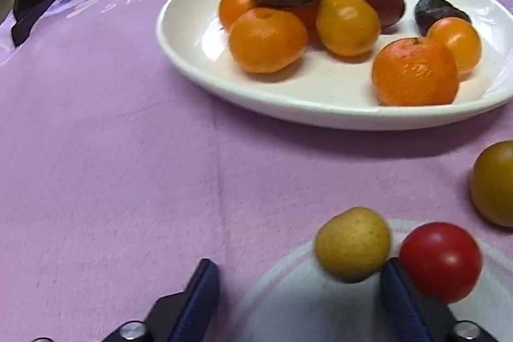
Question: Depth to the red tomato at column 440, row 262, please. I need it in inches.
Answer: 4.0 inches

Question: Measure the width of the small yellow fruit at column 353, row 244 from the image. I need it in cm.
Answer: 2.8 centimetres

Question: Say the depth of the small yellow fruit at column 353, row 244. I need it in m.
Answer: 0.109 metres

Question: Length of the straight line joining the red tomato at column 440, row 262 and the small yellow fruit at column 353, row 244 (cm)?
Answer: 3.0 centimetres

